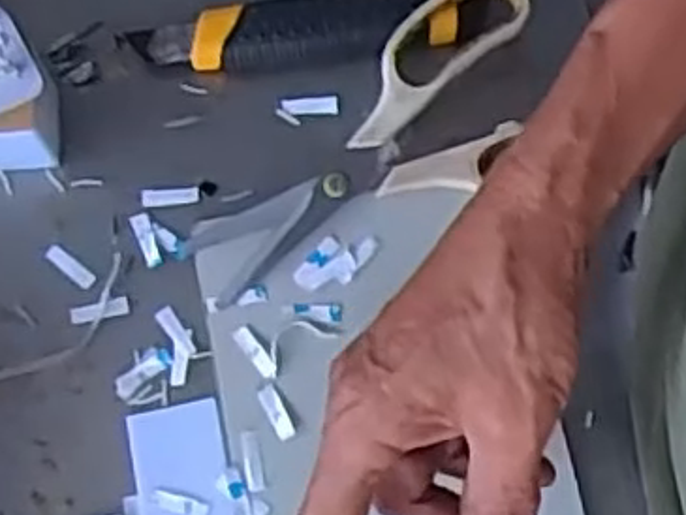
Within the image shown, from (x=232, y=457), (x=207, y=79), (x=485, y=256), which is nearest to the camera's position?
(x=485, y=256)

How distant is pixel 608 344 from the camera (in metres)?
0.507

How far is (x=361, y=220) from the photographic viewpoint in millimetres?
510

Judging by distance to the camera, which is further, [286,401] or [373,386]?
[286,401]

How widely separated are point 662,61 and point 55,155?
28.3cm

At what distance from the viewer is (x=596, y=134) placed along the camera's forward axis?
13.71 inches

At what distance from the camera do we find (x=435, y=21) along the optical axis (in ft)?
1.729

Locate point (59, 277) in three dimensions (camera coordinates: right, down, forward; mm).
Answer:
(-125, 9, 517)

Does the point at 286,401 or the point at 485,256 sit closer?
the point at 485,256

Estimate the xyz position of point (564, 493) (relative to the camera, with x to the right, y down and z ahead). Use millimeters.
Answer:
(91, 97, 475)

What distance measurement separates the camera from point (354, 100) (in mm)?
537

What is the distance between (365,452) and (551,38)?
26.2 cm

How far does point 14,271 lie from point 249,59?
0.465ft

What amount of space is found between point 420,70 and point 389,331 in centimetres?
20.4

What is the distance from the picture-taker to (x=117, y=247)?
521 mm

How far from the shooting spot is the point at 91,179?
20.86 inches

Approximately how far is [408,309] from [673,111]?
10.2cm

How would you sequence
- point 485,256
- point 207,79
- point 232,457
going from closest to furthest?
point 485,256 → point 232,457 → point 207,79

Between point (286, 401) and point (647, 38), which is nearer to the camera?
point (647, 38)

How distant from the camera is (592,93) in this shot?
34.9 centimetres

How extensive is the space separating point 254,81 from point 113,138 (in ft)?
0.228

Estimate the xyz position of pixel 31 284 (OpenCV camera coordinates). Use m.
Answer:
(-0.137, 0.012, 0.518)

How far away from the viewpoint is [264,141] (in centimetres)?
53.2
